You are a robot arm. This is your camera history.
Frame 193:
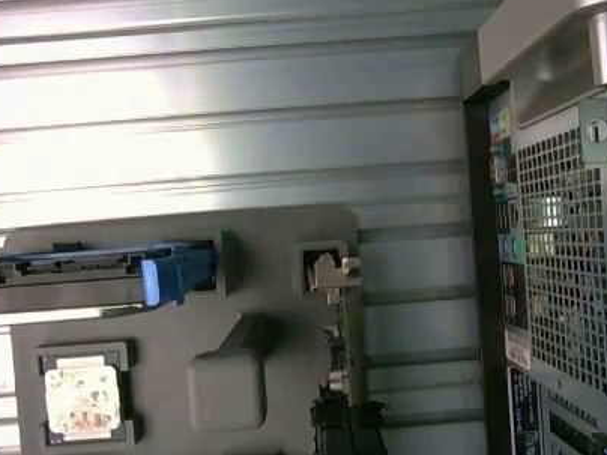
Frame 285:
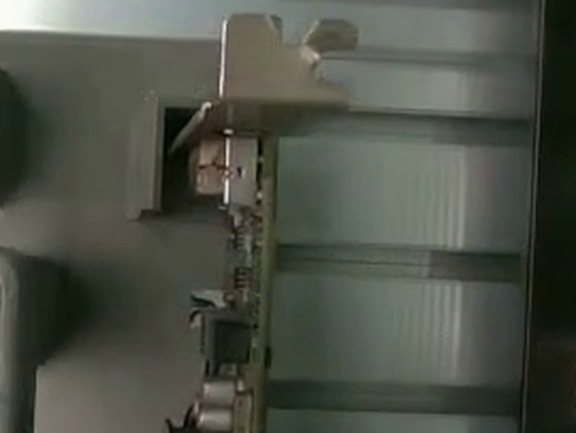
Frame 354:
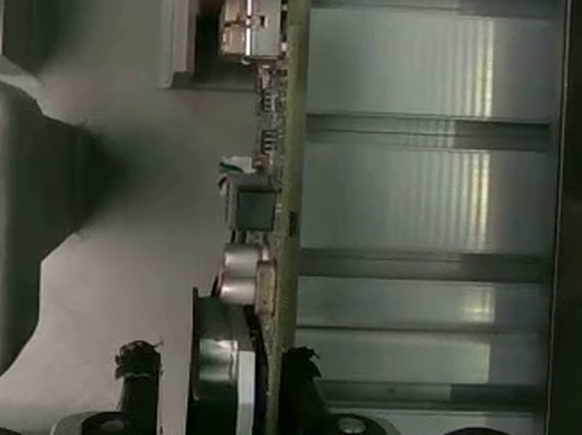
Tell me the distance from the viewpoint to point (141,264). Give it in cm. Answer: around 20.0 cm
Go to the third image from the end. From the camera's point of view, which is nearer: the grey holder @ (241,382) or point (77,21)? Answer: the grey holder @ (241,382)
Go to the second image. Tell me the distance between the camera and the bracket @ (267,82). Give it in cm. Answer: around 12.2 cm
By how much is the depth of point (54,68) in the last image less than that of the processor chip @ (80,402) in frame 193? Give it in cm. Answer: 15.7 cm
